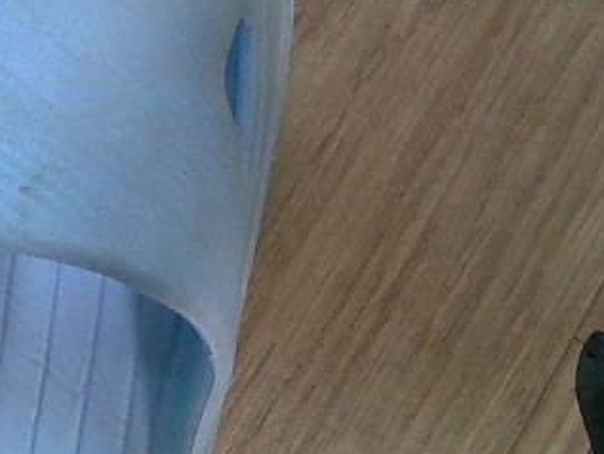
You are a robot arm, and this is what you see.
How much deeper does the spot at pixel 523,441 sit in the image than the spot at pixel 39,54, in centimeters?
The spot at pixel 523,441 sits 9.2 centimetres further back.
Length of the straight line joining the spot at pixel 382,21 and the spot at pixel 486,113, in centimeters?
It's about 3.2 centimetres.
Give the depth of the spot at pixel 368,443 relative to the camera. Answer in centimeters.
17.3 centimetres or so.
From where this photo was taken, how far away is the spot at pixel 282,350, in centimeters?
16.7 centimetres or so.
What depth would a depth sensor at the camera report for the spot at pixel 382,21, in centimeters?
17.1 centimetres or so.
how far apart the spot at pixel 340,369 and the spot at pixel 523,441
Answer in centimeters.
Straight line: 4.6 centimetres.
In the actual world, the spot at pixel 39,54 is how far from the spot at pixel 282,350, in centimeters?
About 9.4 centimetres.
Guess how far the spot at pixel 340,369 is from the lens. Answer in centimeters.
Estimated at 17.0 centimetres.
